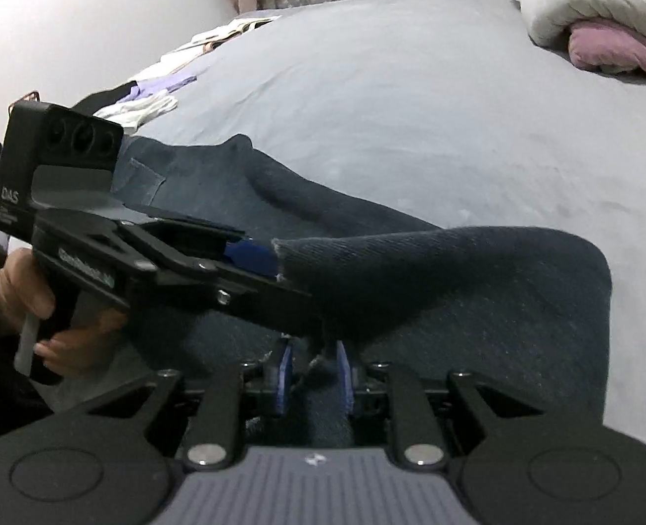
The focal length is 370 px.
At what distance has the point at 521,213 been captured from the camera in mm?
242

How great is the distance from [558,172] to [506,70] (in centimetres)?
28.2

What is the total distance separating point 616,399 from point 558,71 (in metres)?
0.50

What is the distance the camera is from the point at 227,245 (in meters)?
0.22

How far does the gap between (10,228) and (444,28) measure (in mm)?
846

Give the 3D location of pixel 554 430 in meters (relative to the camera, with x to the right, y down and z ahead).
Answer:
(0.045, 0.032, 0.055)

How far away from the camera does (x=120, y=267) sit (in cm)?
11.5

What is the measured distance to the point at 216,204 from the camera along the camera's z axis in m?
0.32

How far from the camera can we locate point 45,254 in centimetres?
11.9

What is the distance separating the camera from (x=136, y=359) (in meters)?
0.23

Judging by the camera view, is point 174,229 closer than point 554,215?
Yes

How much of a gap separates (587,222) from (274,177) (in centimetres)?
25.7

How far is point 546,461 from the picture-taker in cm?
4.7

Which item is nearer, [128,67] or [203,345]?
[203,345]

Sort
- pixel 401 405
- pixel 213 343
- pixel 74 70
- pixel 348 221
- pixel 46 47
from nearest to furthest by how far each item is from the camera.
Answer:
pixel 401 405
pixel 213 343
pixel 348 221
pixel 46 47
pixel 74 70

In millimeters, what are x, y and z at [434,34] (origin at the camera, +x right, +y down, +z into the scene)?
(232, -470, 633)

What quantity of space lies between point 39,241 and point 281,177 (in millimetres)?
217

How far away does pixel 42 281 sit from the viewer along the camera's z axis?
0.16m

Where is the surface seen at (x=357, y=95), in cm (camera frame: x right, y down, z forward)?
(4.6, -22.2, 45.5)

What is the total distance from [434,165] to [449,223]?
0.258ft

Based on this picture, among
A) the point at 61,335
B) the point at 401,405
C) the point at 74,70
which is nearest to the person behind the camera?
the point at 401,405

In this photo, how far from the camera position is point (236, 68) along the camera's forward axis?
30.01 inches

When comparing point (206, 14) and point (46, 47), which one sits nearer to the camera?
point (46, 47)
